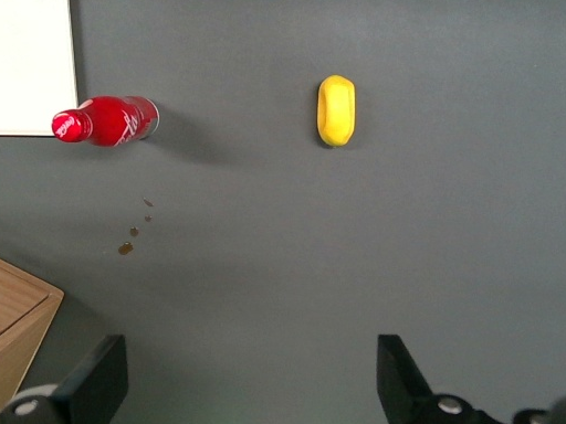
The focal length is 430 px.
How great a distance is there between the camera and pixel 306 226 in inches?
22.39

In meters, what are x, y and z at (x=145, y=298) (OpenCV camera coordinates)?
(-0.192, 0.121, 0.593)

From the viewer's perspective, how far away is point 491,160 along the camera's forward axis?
1.802 ft

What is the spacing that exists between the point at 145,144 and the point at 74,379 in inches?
18.19

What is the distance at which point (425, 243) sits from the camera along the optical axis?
57.7cm

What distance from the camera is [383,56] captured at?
51.3cm

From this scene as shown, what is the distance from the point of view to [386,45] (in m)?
0.510

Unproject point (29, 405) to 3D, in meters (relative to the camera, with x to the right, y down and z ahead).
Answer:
(-0.058, 0.044, 0.097)

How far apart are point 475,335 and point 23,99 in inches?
26.96

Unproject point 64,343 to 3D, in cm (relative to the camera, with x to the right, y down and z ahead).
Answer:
(-31.5, 19.0, 60.9)

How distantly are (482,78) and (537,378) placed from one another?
1.451 ft

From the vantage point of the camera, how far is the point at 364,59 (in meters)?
0.514

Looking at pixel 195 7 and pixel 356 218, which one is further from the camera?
pixel 356 218

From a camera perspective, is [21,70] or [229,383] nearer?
[21,70]

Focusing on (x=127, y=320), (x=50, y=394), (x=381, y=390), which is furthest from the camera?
(x=127, y=320)

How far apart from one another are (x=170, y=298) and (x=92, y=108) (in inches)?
11.87

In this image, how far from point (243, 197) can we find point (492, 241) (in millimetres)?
339

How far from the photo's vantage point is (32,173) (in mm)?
545

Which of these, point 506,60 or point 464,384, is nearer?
point 506,60

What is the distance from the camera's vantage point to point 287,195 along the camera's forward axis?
0.557 m

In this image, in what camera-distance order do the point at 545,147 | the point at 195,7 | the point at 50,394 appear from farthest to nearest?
the point at 545,147, the point at 195,7, the point at 50,394

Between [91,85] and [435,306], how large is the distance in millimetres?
542

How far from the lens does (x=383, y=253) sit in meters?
0.580
